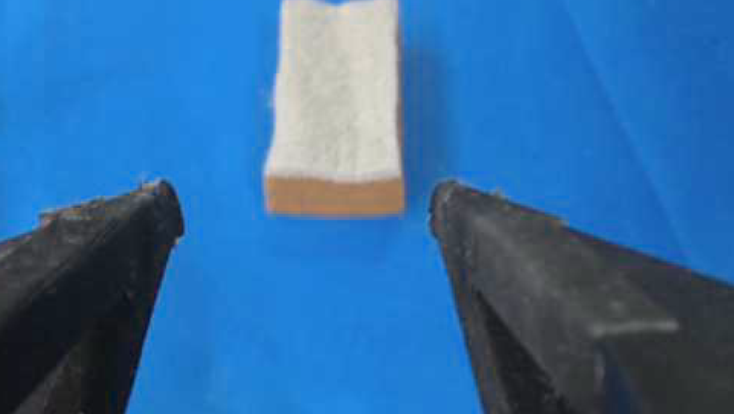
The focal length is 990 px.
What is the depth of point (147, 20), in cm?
49.7
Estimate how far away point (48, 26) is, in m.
0.497
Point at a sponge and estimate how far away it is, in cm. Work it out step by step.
Pixel: (338, 100)
Endpoints: (274, 108), (402, 106)
Apparent span = √((402 - 274)² + (108 - 106)²) = 128 px
Actual span ≈ 5.5 cm
Depth = focal length · actual span / apparent span = 990 · 5.5 / 128 = 42.5 cm
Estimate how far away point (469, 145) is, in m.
0.436
